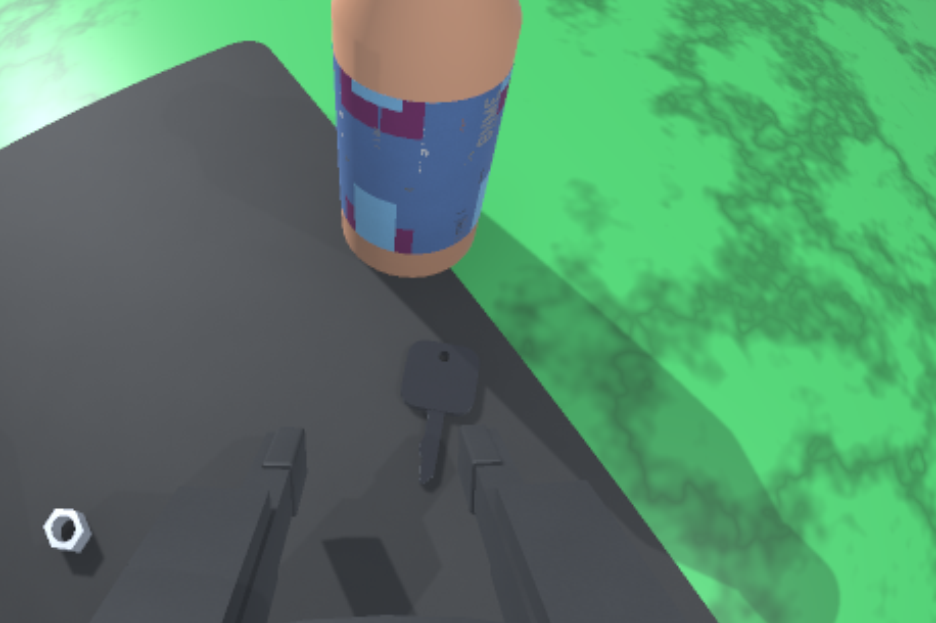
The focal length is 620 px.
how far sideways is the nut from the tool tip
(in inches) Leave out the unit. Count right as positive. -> -4.1
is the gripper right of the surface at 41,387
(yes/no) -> yes
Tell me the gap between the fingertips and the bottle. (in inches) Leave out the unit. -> 4.1
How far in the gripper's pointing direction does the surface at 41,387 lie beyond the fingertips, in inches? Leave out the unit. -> 1.2
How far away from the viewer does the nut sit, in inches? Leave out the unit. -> 6.7
